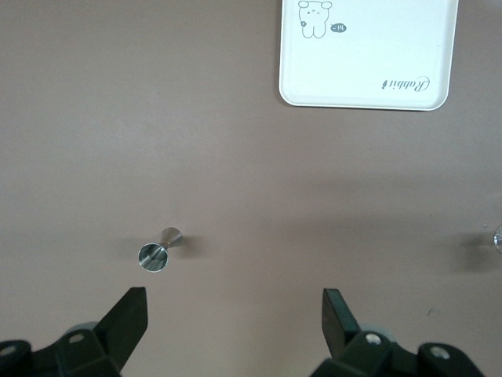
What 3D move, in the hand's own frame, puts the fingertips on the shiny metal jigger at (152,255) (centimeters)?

left by 15.5 cm, then down by 7.1 cm, then forward by 32.5 cm

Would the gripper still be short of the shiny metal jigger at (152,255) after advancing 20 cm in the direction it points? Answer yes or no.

yes

